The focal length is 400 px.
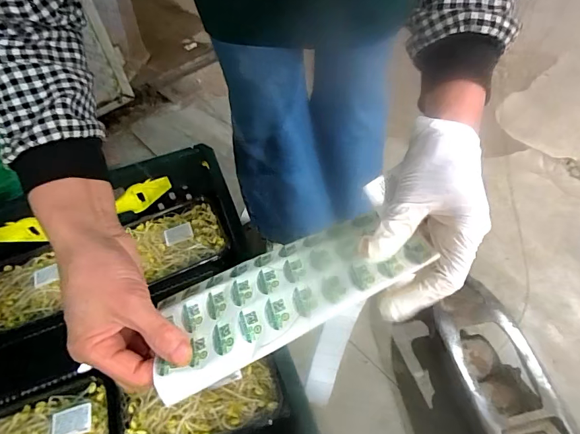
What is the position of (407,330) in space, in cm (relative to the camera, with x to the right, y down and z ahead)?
(25.3, 24.4, 85.8)

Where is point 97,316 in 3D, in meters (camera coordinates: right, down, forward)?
(-0.128, 0.066, 0.270)

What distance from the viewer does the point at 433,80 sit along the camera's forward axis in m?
0.306

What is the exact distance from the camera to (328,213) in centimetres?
68.8

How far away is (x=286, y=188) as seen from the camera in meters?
0.650

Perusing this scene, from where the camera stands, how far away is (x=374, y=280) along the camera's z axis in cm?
26.8

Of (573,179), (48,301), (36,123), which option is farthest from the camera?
(573,179)

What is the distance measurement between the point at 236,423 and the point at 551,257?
85.4 cm

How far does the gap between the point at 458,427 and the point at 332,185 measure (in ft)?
1.651

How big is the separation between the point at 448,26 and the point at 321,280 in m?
0.212

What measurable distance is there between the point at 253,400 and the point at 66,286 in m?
0.267

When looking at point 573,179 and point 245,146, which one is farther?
point 573,179

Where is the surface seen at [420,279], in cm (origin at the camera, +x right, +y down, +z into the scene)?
(8.8, 4.2, 26.7)

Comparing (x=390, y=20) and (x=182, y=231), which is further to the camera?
(x=182, y=231)

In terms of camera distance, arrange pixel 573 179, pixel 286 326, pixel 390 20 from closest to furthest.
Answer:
pixel 286 326 → pixel 390 20 → pixel 573 179

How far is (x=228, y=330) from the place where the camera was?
28.0cm

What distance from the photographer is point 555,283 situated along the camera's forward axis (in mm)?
901

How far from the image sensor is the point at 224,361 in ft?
0.890

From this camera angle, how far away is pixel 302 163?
0.618 m

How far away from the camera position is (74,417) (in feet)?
1.521

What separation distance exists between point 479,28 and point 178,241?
0.474 meters

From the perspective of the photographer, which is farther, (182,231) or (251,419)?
(182,231)
